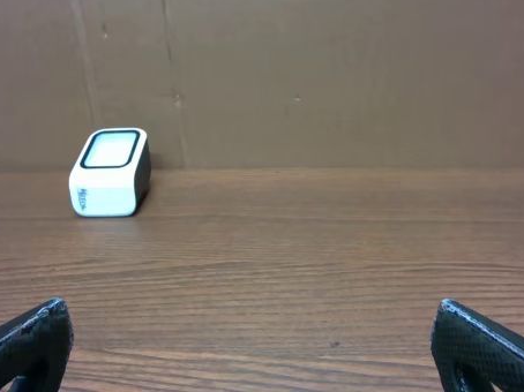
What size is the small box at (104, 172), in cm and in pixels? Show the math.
Actual size ~ 10.8 cm
Endpoints: (72, 172), (150, 172)
Size in pixels = 150 - 72 = 78 px
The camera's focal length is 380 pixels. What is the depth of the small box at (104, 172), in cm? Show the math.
Depth = focal length * actual size / size in pixels = 380 * 10.8 / 78 = 52.6 cm
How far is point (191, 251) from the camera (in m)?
0.43
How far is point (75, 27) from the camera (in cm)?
57.8
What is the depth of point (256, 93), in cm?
60.1
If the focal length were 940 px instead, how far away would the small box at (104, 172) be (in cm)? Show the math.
Depth = focal length * actual size / size in pixels = 940 * 10.8 / 78 = 130.2 cm
